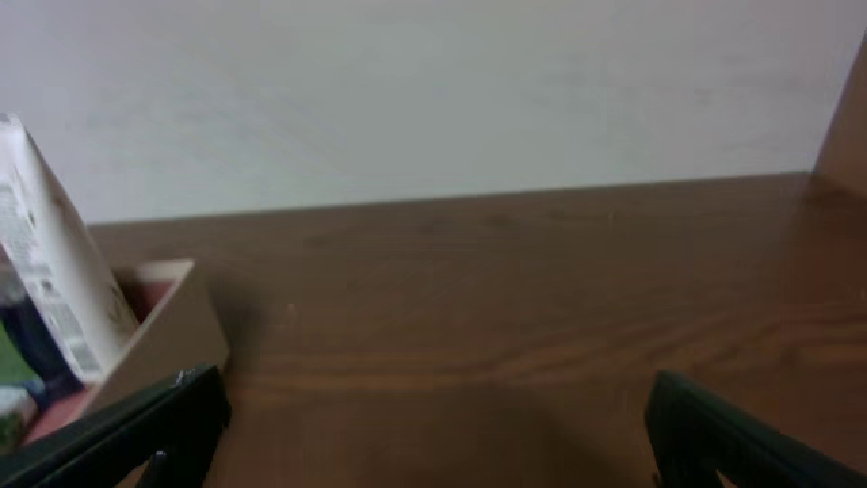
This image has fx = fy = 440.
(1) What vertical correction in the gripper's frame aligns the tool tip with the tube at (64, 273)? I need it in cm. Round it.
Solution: For the arm to point straight at the tube at (64, 273), its up/down shift in the gripper's own frame is 6 cm down.
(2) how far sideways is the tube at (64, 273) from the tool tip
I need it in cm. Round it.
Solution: Measured sideways from the fingers, the position of the tube at (64, 273) is 23 cm left.
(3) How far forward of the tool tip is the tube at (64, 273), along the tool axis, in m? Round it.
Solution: Along where the gripper points, the separation between its tips and the tube at (64, 273) is 0.17 m.
